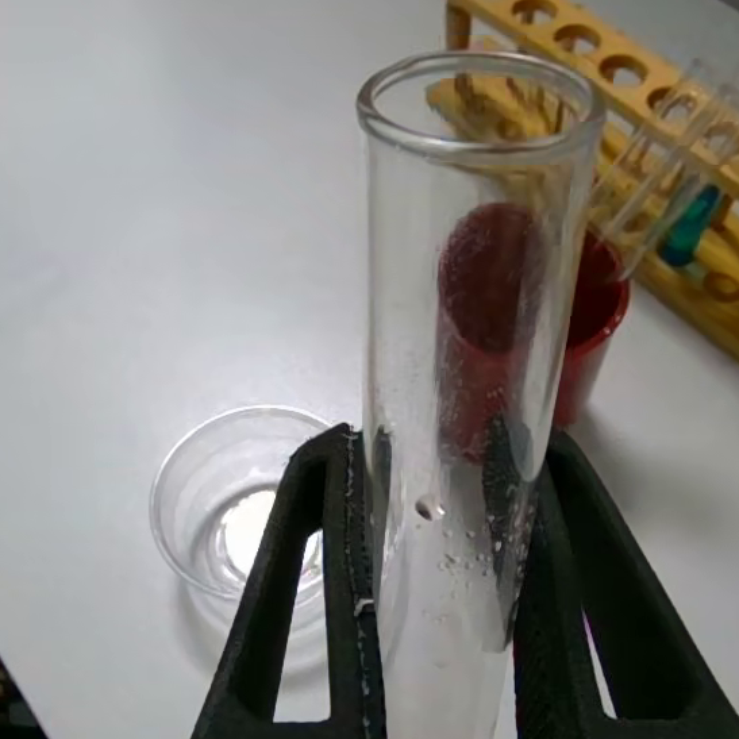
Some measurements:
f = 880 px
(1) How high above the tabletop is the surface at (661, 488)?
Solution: about 0.0 centimeters
